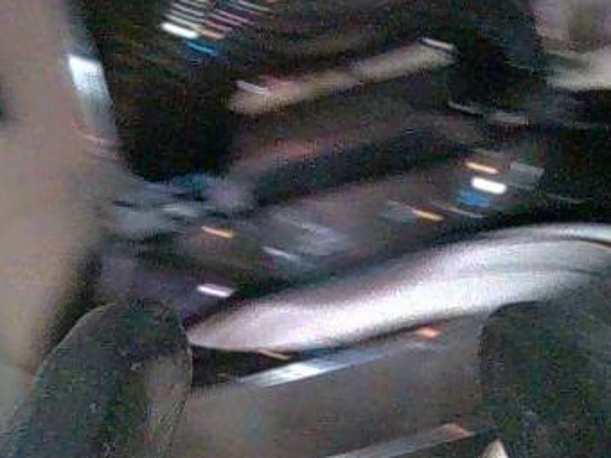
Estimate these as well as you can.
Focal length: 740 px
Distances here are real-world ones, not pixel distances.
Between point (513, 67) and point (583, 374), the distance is 681 mm.
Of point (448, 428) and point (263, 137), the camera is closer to point (448, 428).
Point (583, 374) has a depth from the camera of 78 mm.
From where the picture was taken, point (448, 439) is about 336 mm away.
